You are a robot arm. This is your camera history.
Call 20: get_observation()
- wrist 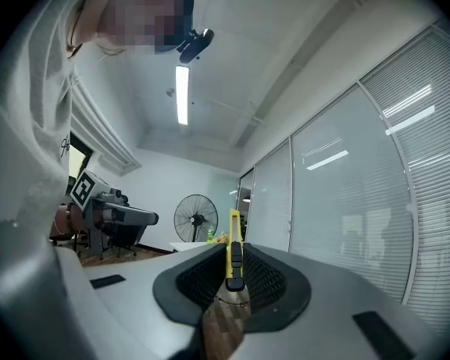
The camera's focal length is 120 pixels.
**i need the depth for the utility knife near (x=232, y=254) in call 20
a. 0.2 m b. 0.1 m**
b. 0.1 m

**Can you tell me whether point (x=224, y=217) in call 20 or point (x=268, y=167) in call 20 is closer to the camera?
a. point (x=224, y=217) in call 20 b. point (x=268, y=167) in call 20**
b. point (x=268, y=167) in call 20

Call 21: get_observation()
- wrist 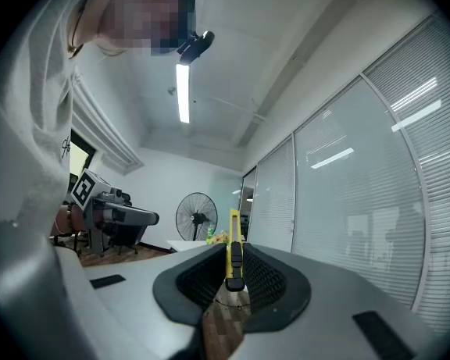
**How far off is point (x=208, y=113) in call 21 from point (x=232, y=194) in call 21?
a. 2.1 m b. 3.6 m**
a. 2.1 m

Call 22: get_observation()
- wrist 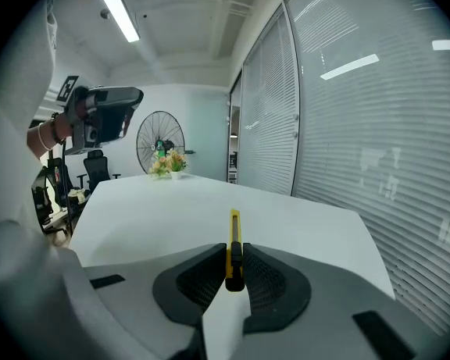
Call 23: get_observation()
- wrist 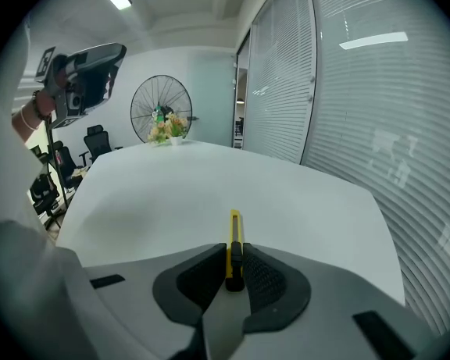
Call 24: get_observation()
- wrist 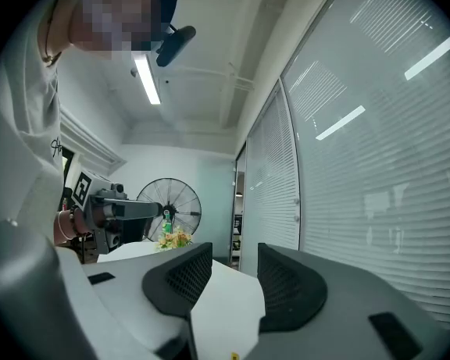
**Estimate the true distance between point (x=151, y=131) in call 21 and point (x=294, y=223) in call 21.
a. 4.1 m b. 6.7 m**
a. 4.1 m

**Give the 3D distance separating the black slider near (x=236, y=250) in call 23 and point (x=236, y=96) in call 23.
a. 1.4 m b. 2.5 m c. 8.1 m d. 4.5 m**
b. 2.5 m

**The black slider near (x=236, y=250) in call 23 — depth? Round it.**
0.1 m

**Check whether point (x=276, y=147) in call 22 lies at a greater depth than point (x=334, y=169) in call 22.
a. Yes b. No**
a. Yes

